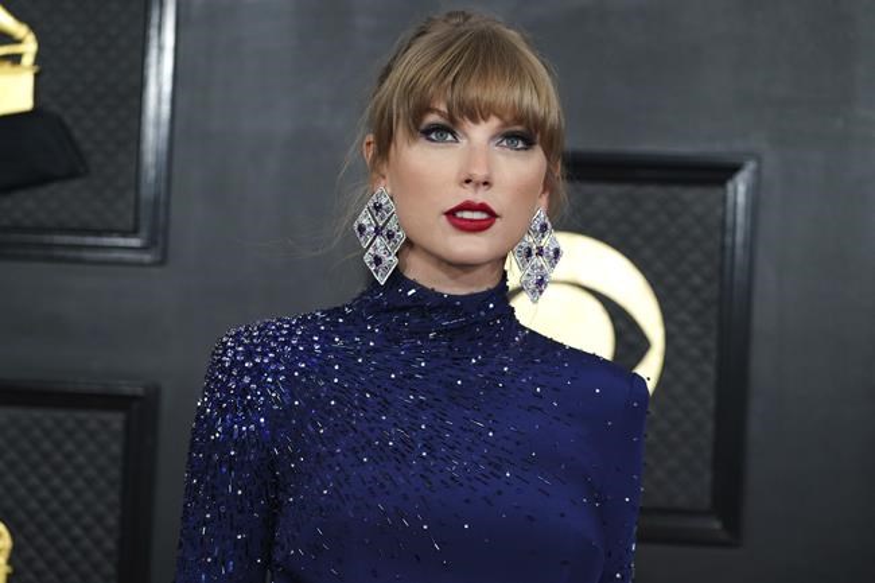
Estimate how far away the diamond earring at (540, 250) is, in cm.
220.0
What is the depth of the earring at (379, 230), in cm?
217.0
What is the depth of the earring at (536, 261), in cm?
220.0
